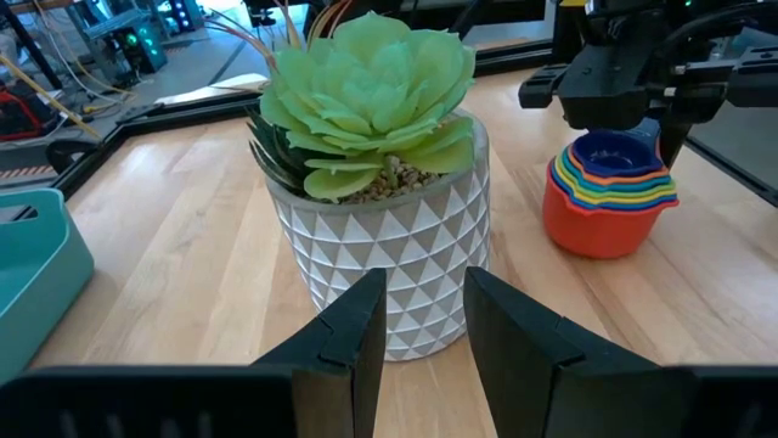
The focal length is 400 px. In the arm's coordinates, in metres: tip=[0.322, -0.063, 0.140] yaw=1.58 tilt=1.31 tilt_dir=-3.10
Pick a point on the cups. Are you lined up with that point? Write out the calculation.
Cups: at (608, 194)
Spot straight below the gripper: below the picture
Offset right in the picture ≈ 0.128 m
Offset up in the picture ≈ 0.151 m
Picture right, in the arm's axes = (cos(yaw), sin(yaw)) = (cos(1.58), sin(1.58)) = (-0.009, 1.000)
Picture up, in the arm's axes = (-sin(yaw), cos(yaw)) = (-1.000, -0.009)
Move = offset right × picture right + offset up × picture up = 0.128 × (-0.009, 1.000) + 0.151 × (-1.000, -0.009) = (-0.152, 0.127) m
Target = tip + move = (0.322, -0.063) + (-0.152, 0.127) = (0.170, 0.064) m
Distance to move = √((-0.152)² + 0.127²) = 0.198 m
Lined up (within 0.02 m)? 0.198 ≥ 0.02, so no
